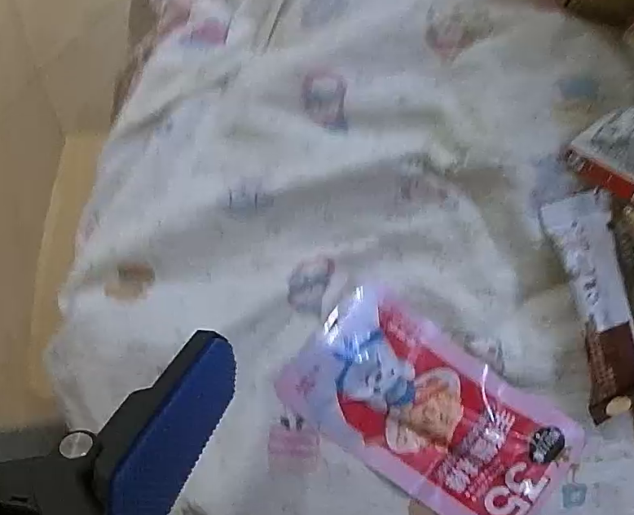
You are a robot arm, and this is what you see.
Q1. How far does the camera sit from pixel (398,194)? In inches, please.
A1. About 8 in.

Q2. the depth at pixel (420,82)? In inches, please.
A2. About 8 in.

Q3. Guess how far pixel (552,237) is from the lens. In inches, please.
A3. About 7 in.

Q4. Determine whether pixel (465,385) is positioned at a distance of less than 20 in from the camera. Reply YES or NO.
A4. YES.

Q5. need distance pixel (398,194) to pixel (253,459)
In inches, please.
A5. About 5 in.

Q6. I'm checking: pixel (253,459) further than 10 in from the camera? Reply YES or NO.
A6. NO.

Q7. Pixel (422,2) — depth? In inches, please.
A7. About 8 in.

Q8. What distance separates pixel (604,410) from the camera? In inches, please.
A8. About 6 in.

